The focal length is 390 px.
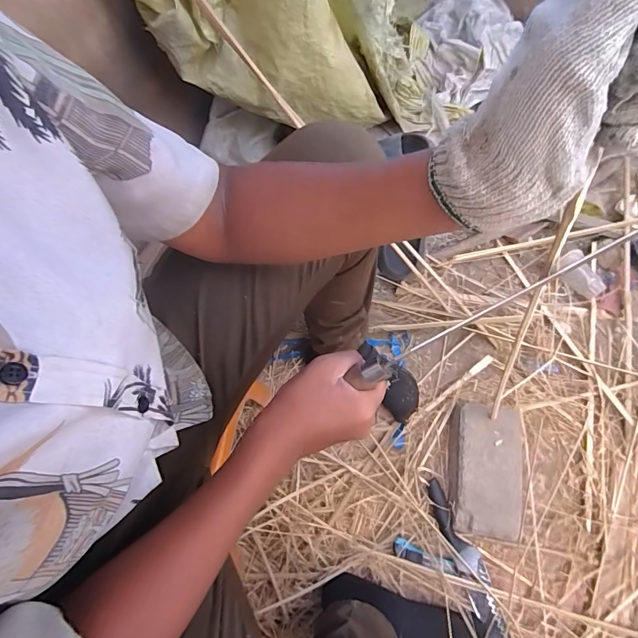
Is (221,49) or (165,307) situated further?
(221,49)

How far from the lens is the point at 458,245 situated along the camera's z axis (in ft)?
2.831

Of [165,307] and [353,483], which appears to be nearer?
[165,307]

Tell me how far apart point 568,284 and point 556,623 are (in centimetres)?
60.8

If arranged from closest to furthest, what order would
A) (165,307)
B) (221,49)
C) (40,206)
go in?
1. (40,206)
2. (165,307)
3. (221,49)

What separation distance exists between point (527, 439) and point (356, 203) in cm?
64.4

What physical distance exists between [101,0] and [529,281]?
892 mm

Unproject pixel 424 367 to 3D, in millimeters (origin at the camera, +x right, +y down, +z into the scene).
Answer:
(211, 97, 786)

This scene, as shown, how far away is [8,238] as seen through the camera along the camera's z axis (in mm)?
200

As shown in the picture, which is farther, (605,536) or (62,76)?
(605,536)

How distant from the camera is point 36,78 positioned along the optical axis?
22.4 centimetres

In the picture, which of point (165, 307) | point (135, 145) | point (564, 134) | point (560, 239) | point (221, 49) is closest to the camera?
point (564, 134)

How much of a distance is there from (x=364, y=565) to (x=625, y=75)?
68.0cm

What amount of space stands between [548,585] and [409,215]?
680 millimetres

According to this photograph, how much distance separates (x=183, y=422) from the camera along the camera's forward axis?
0.381 metres

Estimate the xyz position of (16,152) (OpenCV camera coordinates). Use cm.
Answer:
(-16.2, -8.9, 21.1)

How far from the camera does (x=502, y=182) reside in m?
0.207

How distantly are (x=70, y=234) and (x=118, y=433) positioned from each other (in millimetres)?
126

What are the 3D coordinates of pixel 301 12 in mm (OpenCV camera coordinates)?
(-24, -418, 538)

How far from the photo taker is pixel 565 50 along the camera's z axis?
0.166 metres

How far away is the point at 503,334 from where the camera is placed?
2.552 feet

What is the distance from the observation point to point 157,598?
265 mm

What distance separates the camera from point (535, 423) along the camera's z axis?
73.0cm
